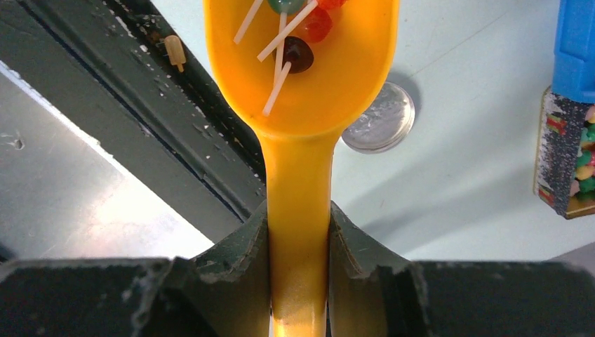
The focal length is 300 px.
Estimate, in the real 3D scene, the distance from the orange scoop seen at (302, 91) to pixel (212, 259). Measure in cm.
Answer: 6.3
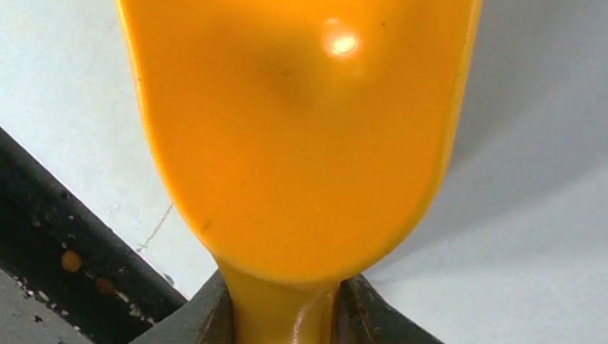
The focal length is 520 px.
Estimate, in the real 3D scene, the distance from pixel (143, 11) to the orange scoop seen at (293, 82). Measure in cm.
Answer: 2.8
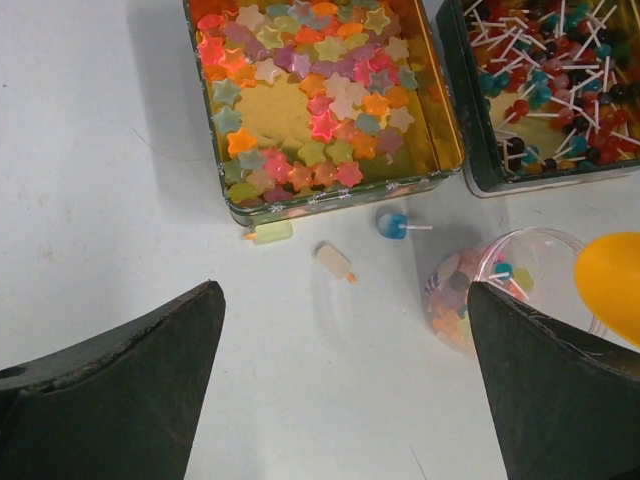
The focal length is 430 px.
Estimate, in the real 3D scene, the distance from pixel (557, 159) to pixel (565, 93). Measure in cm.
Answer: 5.9
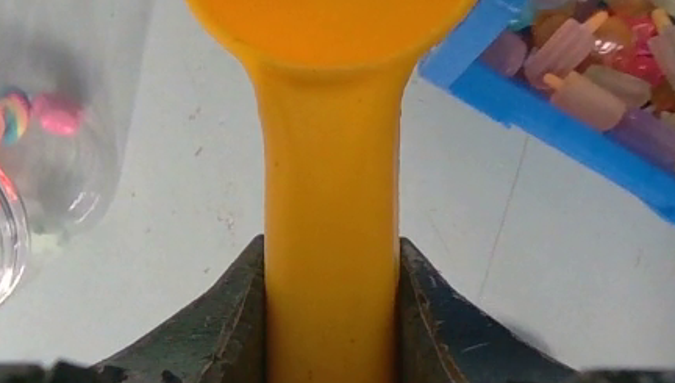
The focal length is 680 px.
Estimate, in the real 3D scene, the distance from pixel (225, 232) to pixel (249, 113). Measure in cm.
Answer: 6.2
